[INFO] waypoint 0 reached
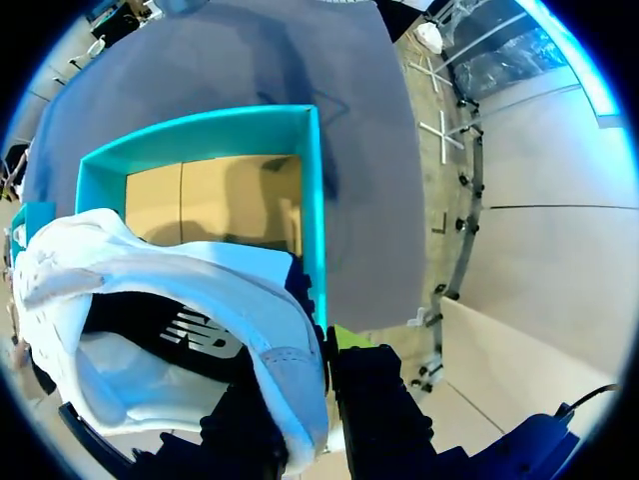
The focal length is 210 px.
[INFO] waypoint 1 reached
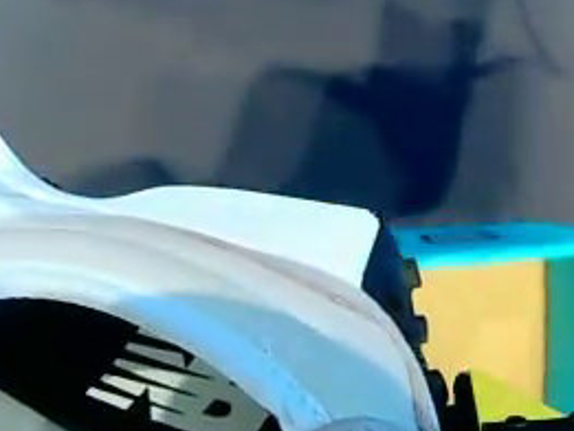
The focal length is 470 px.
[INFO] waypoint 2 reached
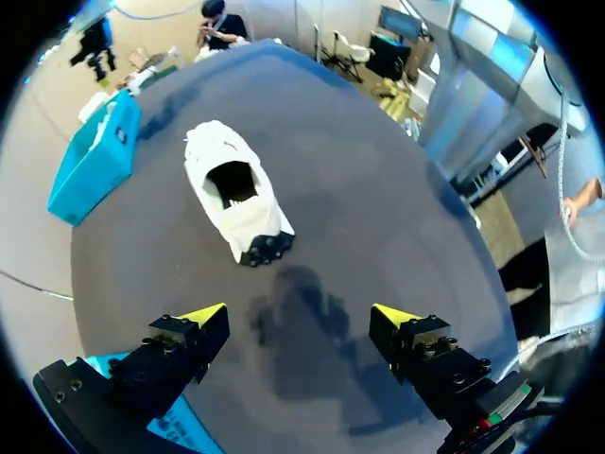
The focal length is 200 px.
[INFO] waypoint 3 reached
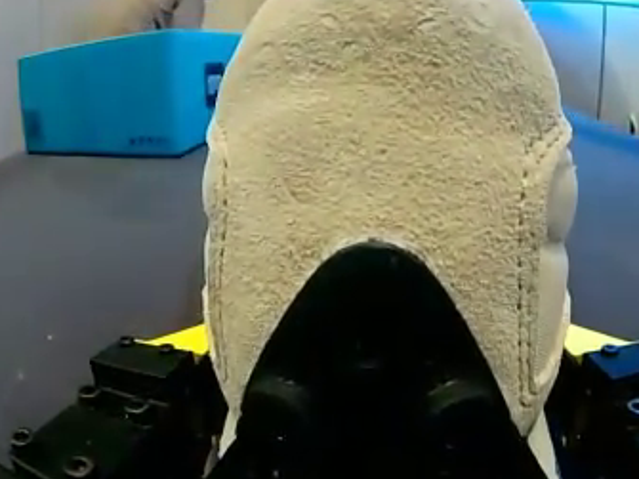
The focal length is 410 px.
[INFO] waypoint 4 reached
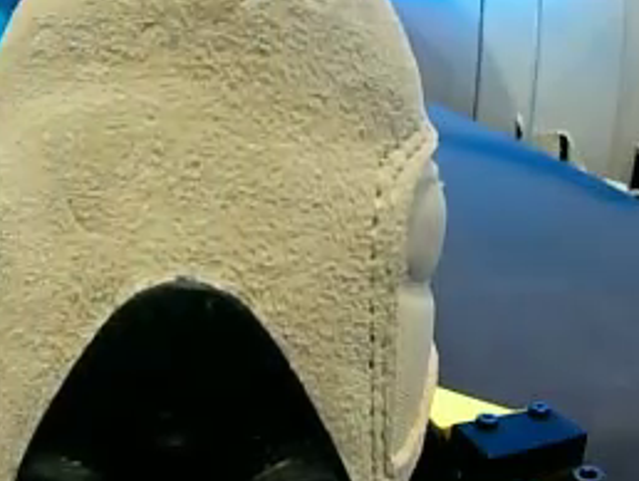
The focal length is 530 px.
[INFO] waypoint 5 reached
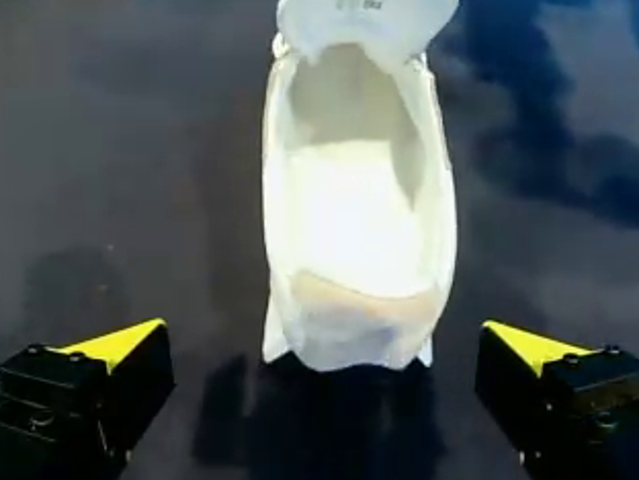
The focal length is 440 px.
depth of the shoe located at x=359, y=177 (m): 0.27
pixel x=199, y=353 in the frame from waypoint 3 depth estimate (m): 0.09
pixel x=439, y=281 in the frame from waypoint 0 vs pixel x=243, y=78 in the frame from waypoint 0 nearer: pixel x=243, y=78 in the frame from waypoint 0
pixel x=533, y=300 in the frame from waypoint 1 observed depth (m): 0.38
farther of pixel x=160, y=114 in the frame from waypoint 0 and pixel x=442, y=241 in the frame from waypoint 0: pixel x=442, y=241 in the frame from waypoint 0
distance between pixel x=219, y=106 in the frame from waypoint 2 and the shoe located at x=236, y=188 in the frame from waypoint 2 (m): 0.32
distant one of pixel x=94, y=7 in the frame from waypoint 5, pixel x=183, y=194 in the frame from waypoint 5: pixel x=94, y=7 in the frame from waypoint 5
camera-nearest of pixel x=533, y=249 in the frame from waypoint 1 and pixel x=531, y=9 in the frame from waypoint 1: pixel x=533, y=249 in the frame from waypoint 1
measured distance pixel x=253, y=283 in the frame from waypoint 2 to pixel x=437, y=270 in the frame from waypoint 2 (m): 0.30
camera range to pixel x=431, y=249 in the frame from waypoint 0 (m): 1.26
